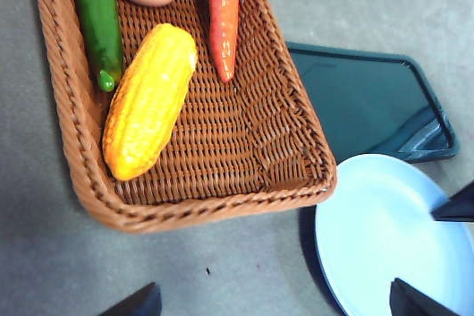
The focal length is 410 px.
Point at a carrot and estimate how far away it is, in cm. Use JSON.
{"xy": [224, 23], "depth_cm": 37.2}
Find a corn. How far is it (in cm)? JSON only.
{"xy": [149, 99], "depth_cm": 28.7}
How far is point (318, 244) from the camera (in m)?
0.35
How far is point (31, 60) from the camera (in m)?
0.32
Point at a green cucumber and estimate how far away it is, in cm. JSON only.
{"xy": [98, 23], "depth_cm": 31.7}
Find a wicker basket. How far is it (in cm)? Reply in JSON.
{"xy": [207, 211], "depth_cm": 26.1}
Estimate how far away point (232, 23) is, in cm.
37.6
